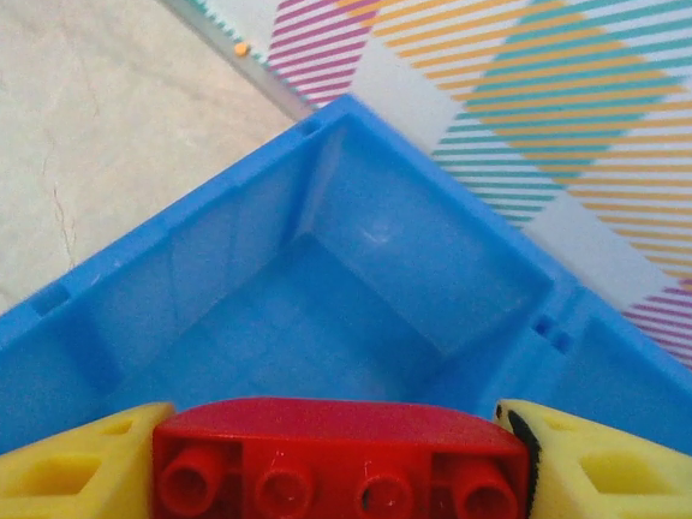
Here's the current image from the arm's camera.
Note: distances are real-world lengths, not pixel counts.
What's the as-the-crow-flies distance from pixel [202, 100] to pixel [94, 500]?
35.3 centimetres or so.
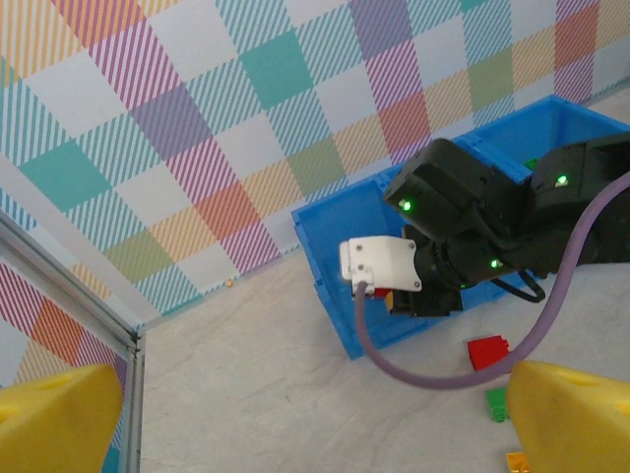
What's the as-the-crow-flies distance from pixel [325, 79] to pixel [470, 243]?
39.5 centimetres or so.
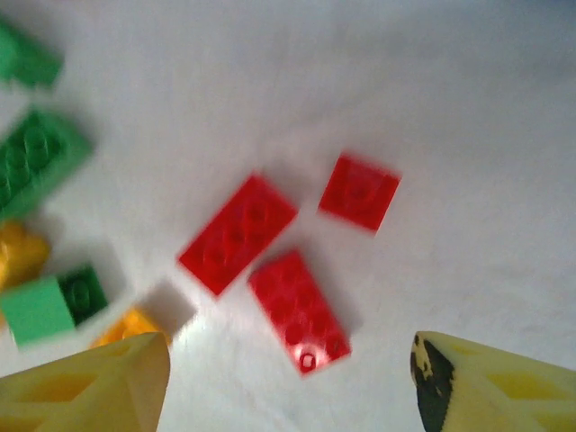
What's the as-the-crow-flies distance from pixel [65, 175] to pixel [38, 323]?
8.4 centimetres or so.
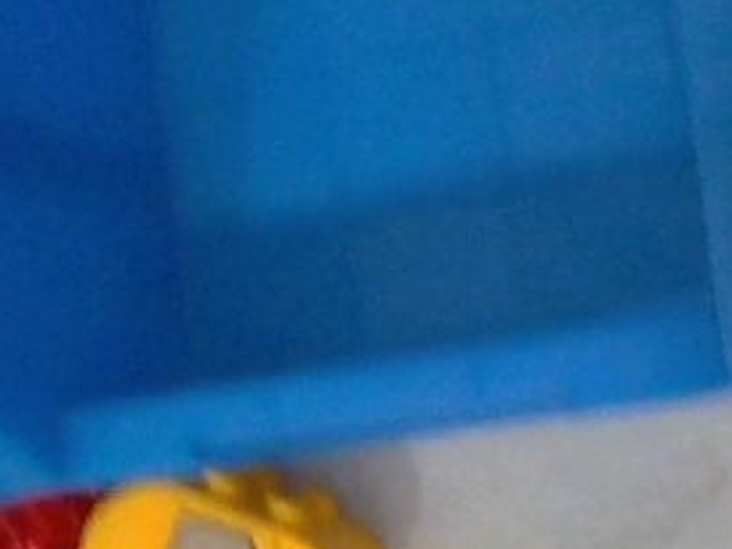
What's the as-the-crow-flies distance from pixel [544, 505] to pixel [584, 67]?
9.9 centimetres or so.
